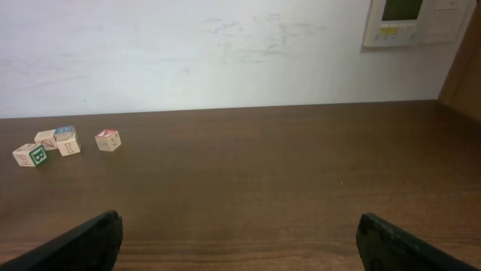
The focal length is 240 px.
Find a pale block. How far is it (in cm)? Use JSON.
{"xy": [107, 138], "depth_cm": 45.7}
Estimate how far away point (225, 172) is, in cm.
40.3
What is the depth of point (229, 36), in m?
0.55
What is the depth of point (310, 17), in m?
0.54
